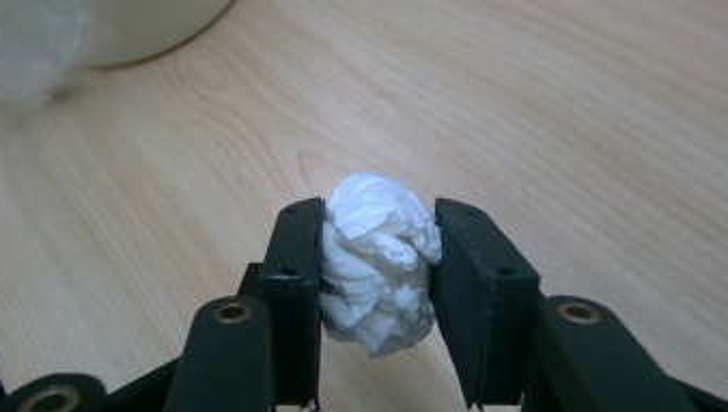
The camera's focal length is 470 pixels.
| distance from pixel (683, 335) to pixel (571, 132) (millimeters) | 75 |
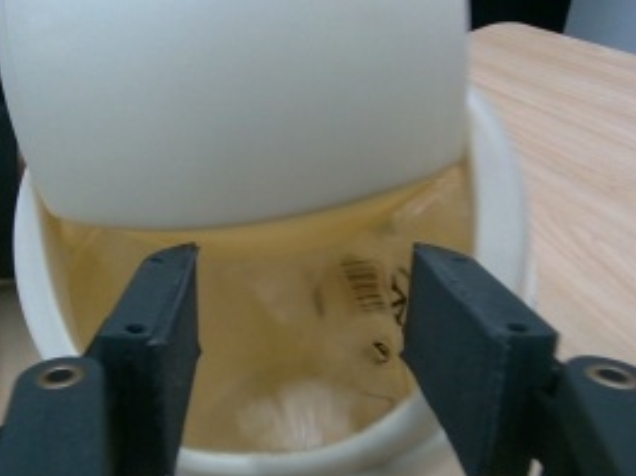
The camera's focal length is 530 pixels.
| distance from pixel (571, 18) to pixel (102, 107) (millimeters) | 1677 |
